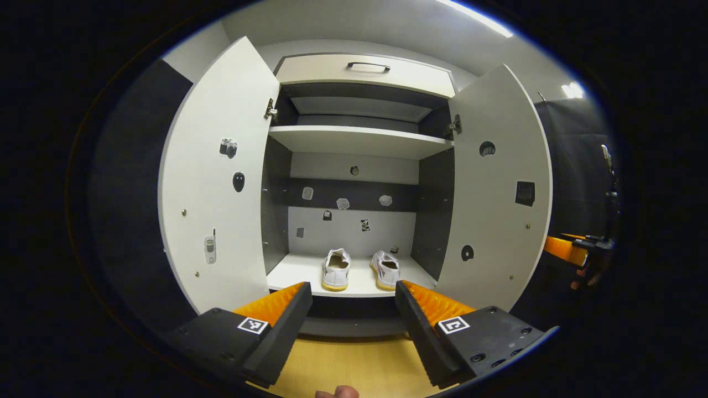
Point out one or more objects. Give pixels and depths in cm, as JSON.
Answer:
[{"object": "cabinet", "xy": [359, 141], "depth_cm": 46.5}, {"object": "bottom shelf", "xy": [296, 276], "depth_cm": 45.7}]

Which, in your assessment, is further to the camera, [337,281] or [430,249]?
[430,249]

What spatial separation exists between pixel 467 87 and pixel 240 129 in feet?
1.68

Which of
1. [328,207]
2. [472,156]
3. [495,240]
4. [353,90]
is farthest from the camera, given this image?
[328,207]

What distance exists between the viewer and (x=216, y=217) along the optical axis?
21.5cm

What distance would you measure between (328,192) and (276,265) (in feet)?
1.15

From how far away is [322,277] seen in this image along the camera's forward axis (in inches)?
16.90

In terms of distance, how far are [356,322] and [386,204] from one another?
0.50 metres

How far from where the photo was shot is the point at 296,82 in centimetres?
34.7

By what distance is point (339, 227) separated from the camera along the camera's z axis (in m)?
0.66

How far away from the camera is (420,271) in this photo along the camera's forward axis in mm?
513

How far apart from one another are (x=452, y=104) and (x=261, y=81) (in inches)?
18.66

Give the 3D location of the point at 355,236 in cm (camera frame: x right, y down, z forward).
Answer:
(0.8, 15.4, 66.1)

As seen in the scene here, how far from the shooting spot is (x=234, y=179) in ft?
0.85

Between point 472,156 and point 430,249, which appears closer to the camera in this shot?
point 472,156

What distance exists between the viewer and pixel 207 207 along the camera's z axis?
193mm

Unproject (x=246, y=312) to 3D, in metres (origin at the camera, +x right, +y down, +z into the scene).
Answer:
(-0.069, 0.083, 0.077)

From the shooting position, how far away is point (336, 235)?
0.66 meters
